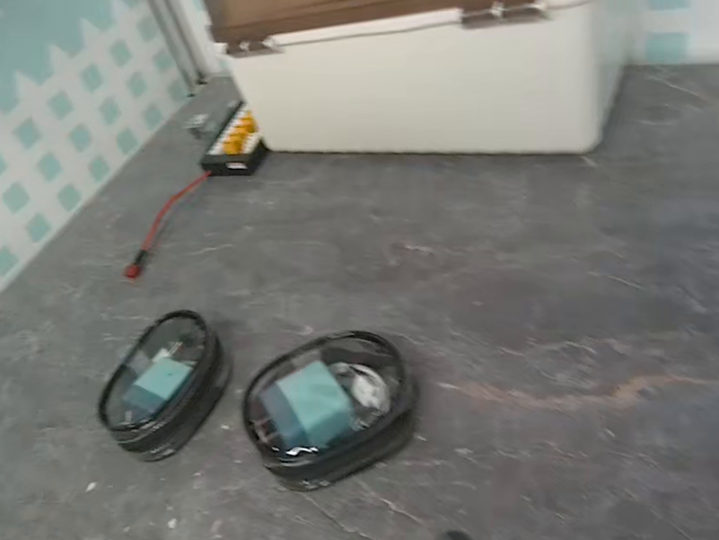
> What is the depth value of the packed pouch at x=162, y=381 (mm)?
422 mm
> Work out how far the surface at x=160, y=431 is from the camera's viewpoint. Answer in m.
0.400 m
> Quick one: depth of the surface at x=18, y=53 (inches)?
26.6 in
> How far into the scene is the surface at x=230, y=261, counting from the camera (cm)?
54.6 cm
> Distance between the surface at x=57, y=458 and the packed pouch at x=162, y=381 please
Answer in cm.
11.2 cm
